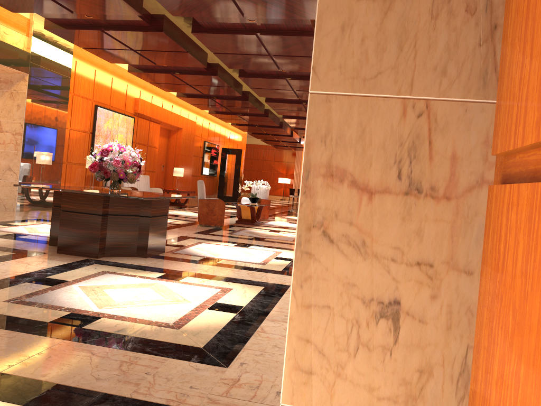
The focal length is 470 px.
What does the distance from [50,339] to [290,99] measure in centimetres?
1073

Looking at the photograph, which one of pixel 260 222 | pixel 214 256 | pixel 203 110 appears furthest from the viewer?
pixel 203 110

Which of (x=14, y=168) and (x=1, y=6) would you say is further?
(x=14, y=168)

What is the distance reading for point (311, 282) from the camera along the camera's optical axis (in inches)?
34.8

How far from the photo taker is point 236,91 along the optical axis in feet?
39.3

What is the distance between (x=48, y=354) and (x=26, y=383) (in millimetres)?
349

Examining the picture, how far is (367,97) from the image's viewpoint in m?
0.87

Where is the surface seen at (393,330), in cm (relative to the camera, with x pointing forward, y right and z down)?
(85, 22, 27)

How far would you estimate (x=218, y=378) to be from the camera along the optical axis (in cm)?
239

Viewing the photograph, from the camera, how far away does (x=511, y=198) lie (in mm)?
654

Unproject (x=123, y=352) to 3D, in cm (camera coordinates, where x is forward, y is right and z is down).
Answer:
(262, -82, 94)

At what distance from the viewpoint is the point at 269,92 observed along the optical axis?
11670mm

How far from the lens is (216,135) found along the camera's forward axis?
2140 cm

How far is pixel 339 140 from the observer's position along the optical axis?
34.6 inches

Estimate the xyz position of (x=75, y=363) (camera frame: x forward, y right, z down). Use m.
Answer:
(2.41, -1.00, 0.92)

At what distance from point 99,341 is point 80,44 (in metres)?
7.38

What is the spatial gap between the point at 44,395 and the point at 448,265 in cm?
195

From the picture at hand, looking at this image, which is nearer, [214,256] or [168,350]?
[168,350]

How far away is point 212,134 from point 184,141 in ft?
11.9

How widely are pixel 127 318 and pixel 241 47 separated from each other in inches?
227

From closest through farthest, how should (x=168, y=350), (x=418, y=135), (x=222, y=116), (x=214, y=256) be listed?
(x=418, y=135) → (x=168, y=350) → (x=214, y=256) → (x=222, y=116)

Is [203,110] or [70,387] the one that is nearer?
[70,387]

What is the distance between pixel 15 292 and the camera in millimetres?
3605
